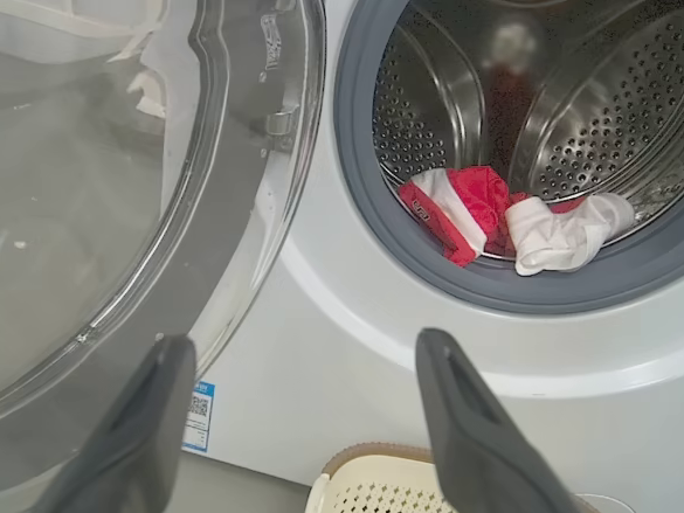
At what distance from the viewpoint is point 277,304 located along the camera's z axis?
0.525m

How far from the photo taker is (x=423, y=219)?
1.838 feet

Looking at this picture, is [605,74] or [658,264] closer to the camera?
[658,264]

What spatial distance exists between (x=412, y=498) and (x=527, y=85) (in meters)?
0.532

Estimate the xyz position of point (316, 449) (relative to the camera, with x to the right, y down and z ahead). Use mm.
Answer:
(-28, 210, 609)

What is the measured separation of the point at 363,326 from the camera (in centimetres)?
53.5

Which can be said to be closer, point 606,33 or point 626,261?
point 626,261

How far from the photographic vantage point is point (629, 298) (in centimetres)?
49.0

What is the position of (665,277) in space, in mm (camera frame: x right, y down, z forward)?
(265, 18, 474)

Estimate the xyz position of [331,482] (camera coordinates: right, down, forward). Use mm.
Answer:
(-10, 211, 520)

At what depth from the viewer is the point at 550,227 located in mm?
548

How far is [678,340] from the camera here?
49.9cm

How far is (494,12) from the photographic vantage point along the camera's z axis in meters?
0.724

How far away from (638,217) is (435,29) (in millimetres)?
378

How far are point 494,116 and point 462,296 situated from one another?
14.54 inches

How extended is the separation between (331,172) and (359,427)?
26.8 cm

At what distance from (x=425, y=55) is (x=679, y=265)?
1.445ft

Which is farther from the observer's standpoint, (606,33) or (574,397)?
(606,33)

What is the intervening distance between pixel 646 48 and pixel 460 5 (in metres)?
0.230

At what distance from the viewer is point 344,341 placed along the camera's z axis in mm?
533

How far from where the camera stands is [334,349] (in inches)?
21.21
